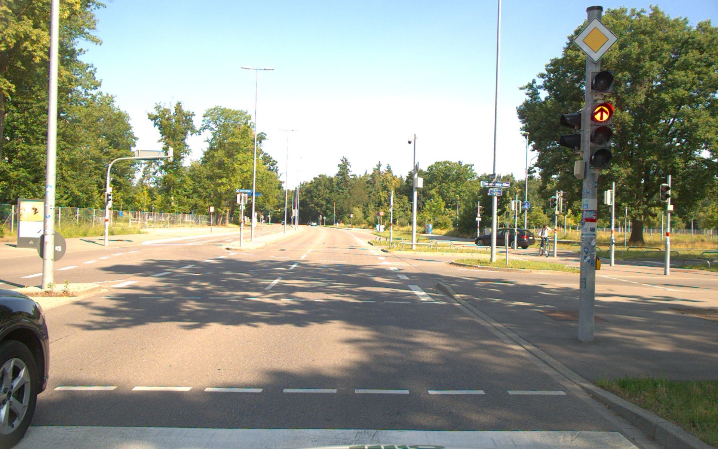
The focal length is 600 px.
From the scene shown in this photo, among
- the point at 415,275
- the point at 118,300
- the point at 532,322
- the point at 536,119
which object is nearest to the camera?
the point at 532,322

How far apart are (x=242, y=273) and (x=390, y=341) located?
1066cm

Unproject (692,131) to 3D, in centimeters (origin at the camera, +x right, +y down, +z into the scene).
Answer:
(2457, -642, 4531)

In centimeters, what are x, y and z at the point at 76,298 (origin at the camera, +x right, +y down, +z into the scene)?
(-561, 143, 1172)

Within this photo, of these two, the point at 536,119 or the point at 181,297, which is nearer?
the point at 181,297

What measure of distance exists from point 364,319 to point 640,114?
45.0 metres

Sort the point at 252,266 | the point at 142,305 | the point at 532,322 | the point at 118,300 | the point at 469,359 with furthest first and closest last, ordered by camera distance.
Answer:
the point at 252,266 > the point at 118,300 > the point at 142,305 > the point at 532,322 > the point at 469,359

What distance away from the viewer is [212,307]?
10.7m

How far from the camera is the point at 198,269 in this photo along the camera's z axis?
63.0 feet

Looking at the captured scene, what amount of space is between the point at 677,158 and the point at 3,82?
148ft

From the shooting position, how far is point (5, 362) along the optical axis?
3898 mm

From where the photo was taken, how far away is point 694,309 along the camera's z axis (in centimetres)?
1122

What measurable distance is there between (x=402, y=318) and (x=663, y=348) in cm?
380

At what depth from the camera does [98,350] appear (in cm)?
710

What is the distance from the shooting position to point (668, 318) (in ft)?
32.7

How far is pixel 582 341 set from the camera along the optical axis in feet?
25.8

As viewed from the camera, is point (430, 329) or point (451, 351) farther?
point (430, 329)

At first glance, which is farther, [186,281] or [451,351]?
[186,281]

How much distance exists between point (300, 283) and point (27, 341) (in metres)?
10.7

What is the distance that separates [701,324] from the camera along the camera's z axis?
9.30 meters

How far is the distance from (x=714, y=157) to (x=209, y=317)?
52113 mm

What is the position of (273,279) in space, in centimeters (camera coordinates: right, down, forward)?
(-242, 148, 1599)

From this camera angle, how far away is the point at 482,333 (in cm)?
847
